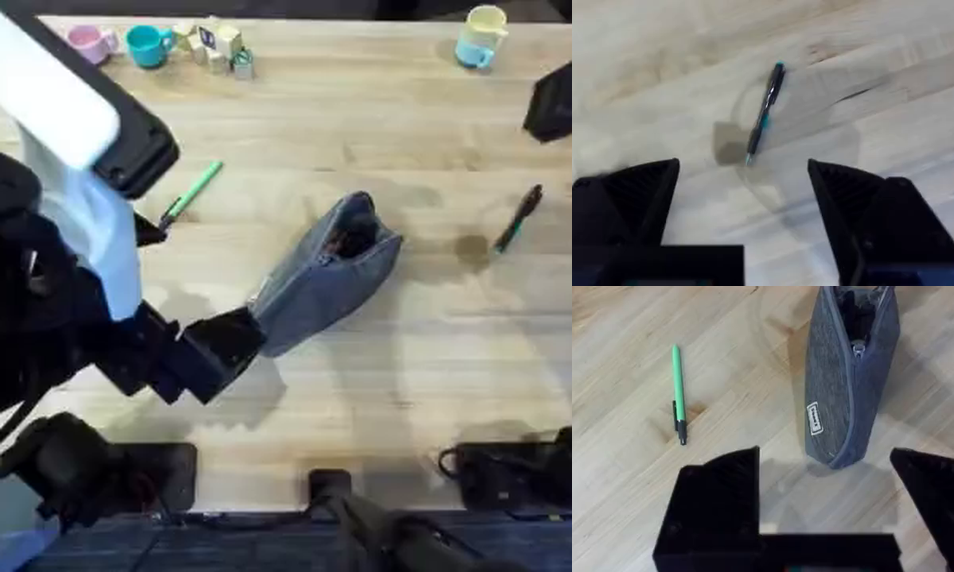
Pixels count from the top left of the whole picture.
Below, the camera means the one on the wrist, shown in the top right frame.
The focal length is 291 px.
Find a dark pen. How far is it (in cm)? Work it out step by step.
Location: (765, 115)
Opposite edges: (747, 163), (781, 62)
Size in the image = sqrt((781 - 747)**2 + (163 - 62)**2) = 107 px
Physical size ~ 14.4 cm
Depth = focal length * physical size / size in the image = 291 * 14.4 / 107 = 39.2 cm
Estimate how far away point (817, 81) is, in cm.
39.3
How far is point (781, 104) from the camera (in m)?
0.398
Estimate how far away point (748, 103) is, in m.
0.400
